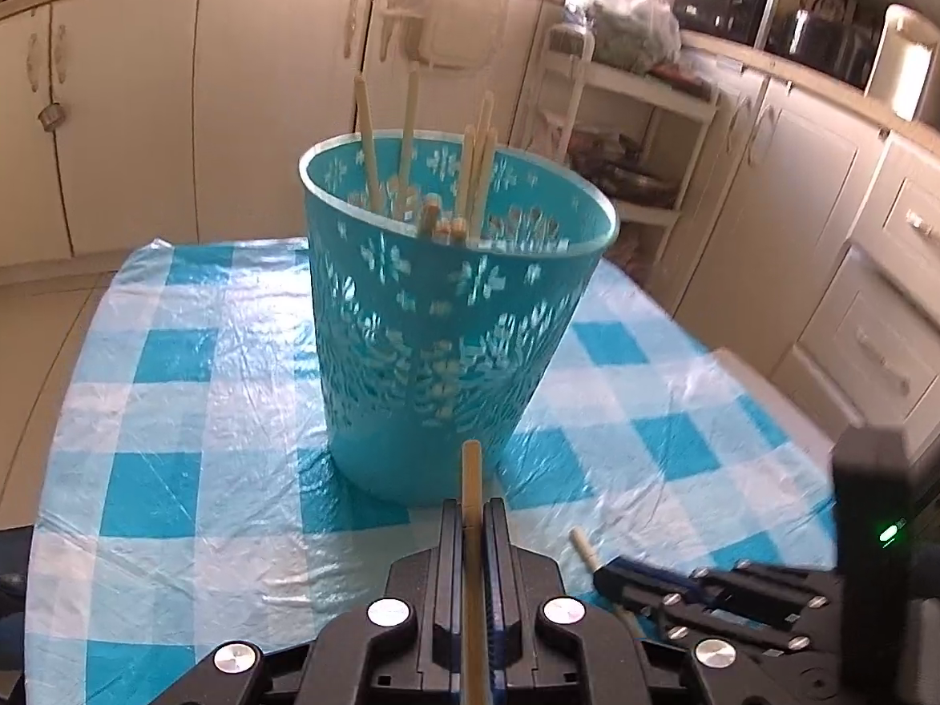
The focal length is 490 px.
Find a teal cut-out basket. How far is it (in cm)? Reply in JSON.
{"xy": [437, 336], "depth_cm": 16.7}
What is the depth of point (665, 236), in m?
1.087
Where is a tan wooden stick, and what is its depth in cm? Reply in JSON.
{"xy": [474, 496], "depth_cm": 12.8}
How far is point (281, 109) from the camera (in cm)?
88.8
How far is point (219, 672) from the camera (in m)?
0.060
